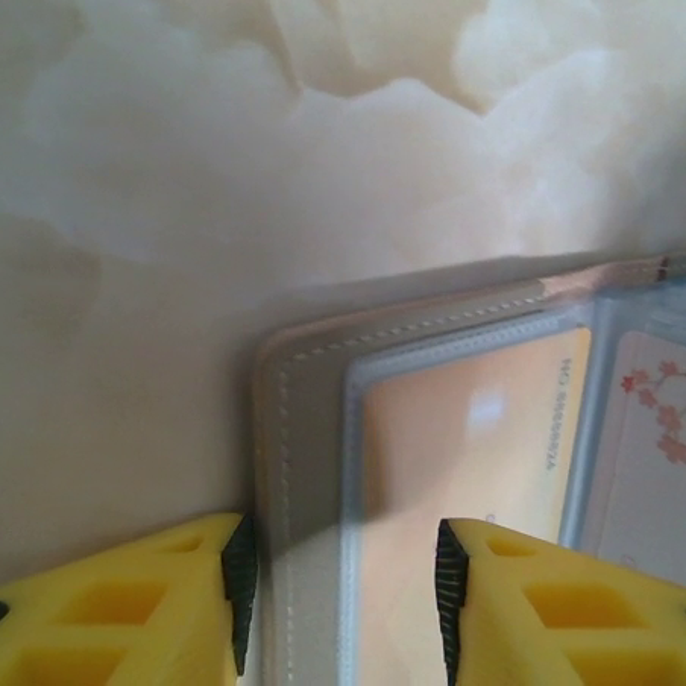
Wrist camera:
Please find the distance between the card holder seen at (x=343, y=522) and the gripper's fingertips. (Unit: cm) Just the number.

0.7

